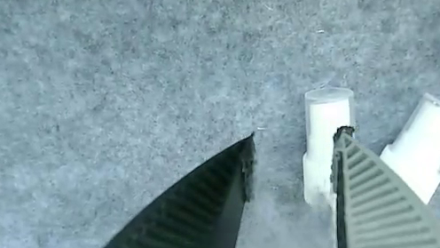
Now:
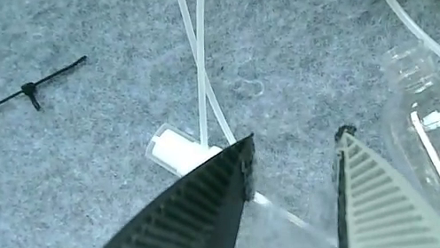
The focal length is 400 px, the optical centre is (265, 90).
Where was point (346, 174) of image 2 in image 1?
on the gripper
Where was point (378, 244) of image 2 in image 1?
on the gripper
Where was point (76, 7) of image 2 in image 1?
hidden
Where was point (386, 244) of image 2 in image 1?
on the gripper
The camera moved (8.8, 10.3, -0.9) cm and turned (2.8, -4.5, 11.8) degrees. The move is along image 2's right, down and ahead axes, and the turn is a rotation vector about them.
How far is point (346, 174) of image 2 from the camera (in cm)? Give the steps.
Match in image 1: it moves with the camera, so can't triangulate
Estimated depth: about 11.0 cm
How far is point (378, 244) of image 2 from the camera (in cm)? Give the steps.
Match in image 1: it moves with the camera, so can't triangulate
Estimated depth: about 8.3 cm
